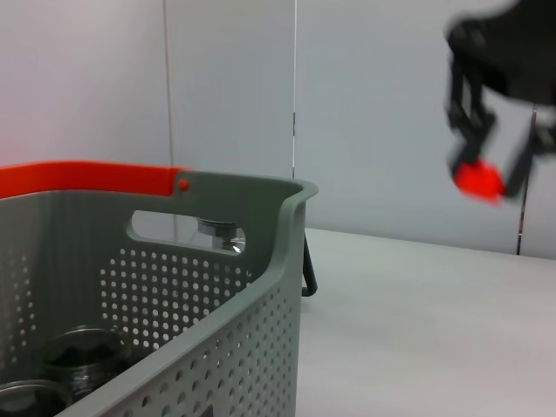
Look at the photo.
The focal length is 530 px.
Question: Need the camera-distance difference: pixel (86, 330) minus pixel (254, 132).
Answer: -52.0 cm

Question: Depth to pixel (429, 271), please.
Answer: 74.4 cm

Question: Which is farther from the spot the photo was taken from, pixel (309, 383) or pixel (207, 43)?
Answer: pixel (207, 43)

